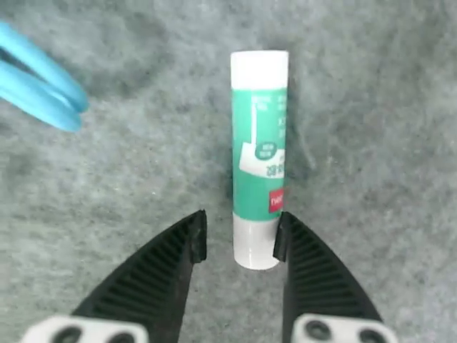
Prompt: What gripper opening do I need for the green-and-white plastic glue stick near (260, 143)? Measure in mm.
Response: approx. 21 mm

Prompt: Work out how long the green-and-white plastic glue stick near (260, 143) is. Measure in mm.
Response: approx. 89 mm

